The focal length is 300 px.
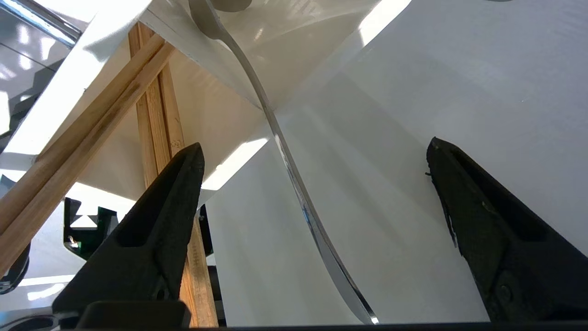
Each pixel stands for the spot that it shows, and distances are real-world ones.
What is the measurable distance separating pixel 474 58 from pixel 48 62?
68.9 cm

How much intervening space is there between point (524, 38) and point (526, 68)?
1.4 centimetres

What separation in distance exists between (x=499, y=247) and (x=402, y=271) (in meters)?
0.06

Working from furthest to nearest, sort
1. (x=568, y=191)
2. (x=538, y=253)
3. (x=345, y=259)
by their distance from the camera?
(x=345, y=259) > (x=568, y=191) > (x=538, y=253)

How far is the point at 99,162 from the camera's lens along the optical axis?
138 mm

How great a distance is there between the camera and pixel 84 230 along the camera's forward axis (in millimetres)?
576

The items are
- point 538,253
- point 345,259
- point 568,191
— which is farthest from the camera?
point 345,259

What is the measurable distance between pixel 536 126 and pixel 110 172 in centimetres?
18.1

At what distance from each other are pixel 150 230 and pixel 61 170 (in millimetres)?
70

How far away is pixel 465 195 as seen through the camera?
0.09 m

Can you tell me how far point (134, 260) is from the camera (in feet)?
0.23

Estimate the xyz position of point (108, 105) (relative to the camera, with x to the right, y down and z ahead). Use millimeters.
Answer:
(-88, -31, 142)

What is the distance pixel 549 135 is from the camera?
10.9 cm

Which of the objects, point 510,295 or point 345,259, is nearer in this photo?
point 510,295

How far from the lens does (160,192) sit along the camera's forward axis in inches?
3.54

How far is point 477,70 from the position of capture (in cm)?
13.1

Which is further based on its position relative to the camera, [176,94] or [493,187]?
[176,94]

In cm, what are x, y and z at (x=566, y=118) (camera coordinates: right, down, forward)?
(9.9, -1.8, 10.7)

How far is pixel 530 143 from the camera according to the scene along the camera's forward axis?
4.39 inches

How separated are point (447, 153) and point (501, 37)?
7.0cm

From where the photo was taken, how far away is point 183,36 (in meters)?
0.12

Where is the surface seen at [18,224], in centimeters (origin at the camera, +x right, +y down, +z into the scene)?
(-9.9, 2.0, 10.8)

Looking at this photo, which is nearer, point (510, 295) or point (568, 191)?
point (510, 295)
